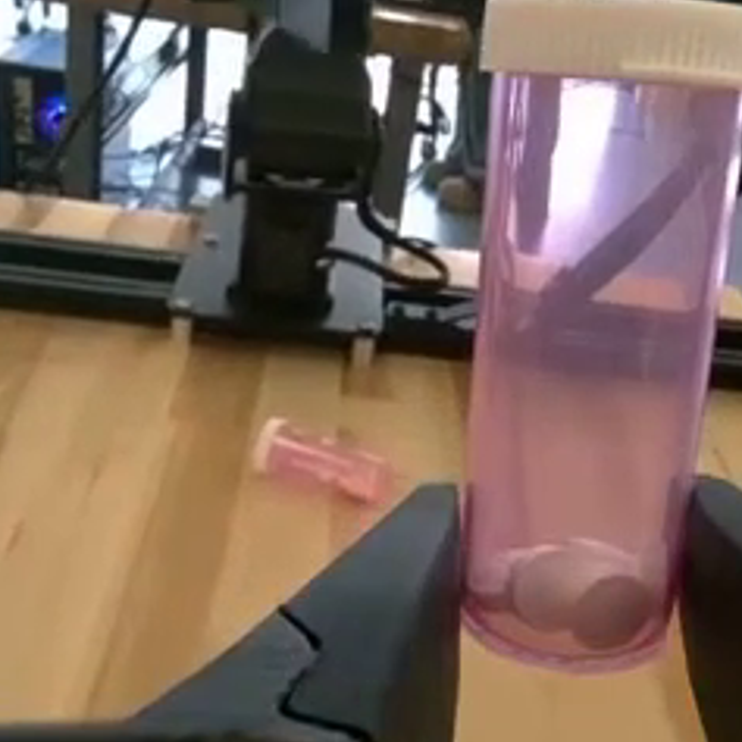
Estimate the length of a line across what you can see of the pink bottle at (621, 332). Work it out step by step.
True size: about 2.2 cm
Edge pixels: (478, 326), (712, 336)
Size in pixels = sqrt((712 - 478)^2 + (336 - 326)^2) = 234 px
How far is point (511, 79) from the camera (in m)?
0.09
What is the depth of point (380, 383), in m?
0.59
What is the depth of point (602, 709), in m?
0.39
